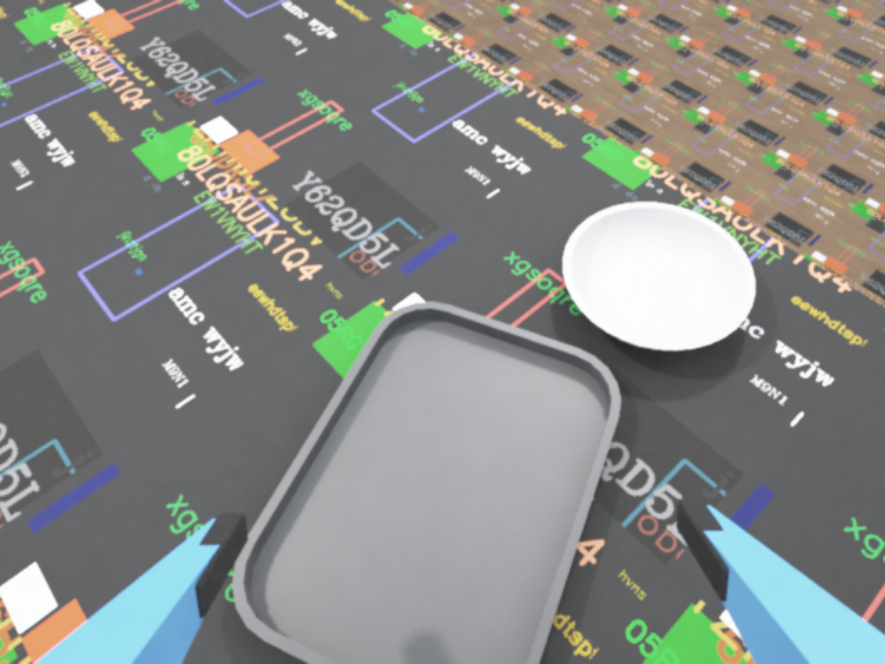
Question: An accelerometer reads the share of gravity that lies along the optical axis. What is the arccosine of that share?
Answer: 34°

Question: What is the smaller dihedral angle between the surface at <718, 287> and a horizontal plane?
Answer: 38°

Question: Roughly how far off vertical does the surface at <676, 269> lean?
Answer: 89°

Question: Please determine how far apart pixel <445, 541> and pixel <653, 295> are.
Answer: 13.6 cm

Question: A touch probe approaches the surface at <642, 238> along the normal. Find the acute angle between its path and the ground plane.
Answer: 54°

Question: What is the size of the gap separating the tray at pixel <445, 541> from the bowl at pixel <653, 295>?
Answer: 1.1 cm

